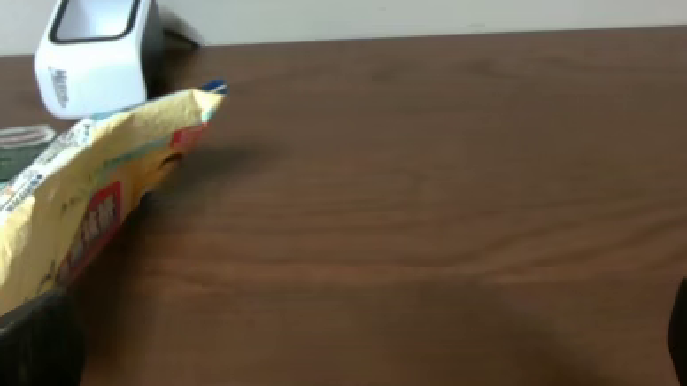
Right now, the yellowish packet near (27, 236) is eight inches from the gripper tips.
